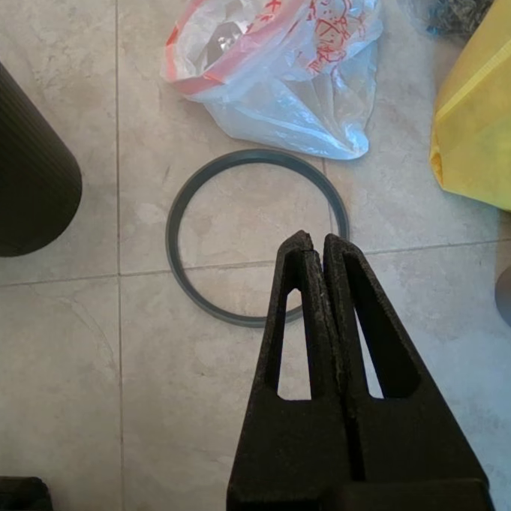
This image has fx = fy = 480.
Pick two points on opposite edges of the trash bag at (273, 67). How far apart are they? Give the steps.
Physical size ≈ 30.7 cm
Edges: (165, 55), (374, 79)
Size in the image = √((374 - 165)² + (79 - 55)²) = 210 px
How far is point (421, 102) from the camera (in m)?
0.716
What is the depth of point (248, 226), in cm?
69.0
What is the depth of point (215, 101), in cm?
62.0
